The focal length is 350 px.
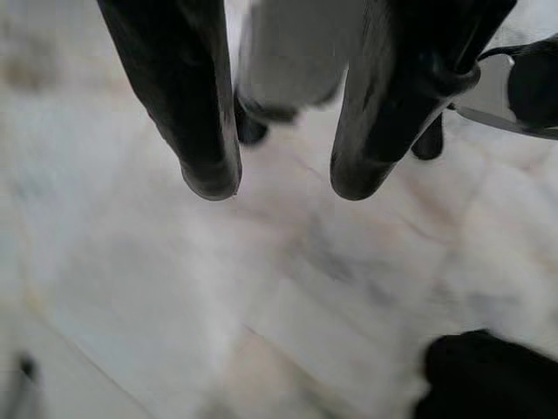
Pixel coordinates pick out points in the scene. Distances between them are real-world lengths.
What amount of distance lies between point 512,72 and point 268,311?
0.485 m

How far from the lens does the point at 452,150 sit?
2.135 ft

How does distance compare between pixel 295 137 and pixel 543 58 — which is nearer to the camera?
pixel 543 58

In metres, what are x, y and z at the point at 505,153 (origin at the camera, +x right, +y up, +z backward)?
(0.442, 0.120, -0.669)

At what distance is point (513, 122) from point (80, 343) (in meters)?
0.695

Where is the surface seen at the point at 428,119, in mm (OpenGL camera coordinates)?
(31, 20, -71)

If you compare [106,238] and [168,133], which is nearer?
[168,133]

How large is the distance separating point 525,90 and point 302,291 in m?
0.435

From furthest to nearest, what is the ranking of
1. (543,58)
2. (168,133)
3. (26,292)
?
(26,292) → (543,58) → (168,133)

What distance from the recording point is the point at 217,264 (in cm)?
60.2

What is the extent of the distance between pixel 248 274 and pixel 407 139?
555mm

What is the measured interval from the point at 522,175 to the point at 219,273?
617 millimetres

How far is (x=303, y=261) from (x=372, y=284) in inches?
5.49

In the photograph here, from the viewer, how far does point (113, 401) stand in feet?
1.921

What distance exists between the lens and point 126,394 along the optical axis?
0.588 m

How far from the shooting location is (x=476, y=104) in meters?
0.405

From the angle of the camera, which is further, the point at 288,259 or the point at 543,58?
the point at 288,259

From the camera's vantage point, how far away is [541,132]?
13.95 inches

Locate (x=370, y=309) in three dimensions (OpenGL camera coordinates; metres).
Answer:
(0.171, -0.176, -0.646)

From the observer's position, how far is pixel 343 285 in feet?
2.086

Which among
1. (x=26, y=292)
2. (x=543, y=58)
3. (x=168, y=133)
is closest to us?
(x=168, y=133)

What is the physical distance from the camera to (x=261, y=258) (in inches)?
24.06

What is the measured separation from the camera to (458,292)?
681mm
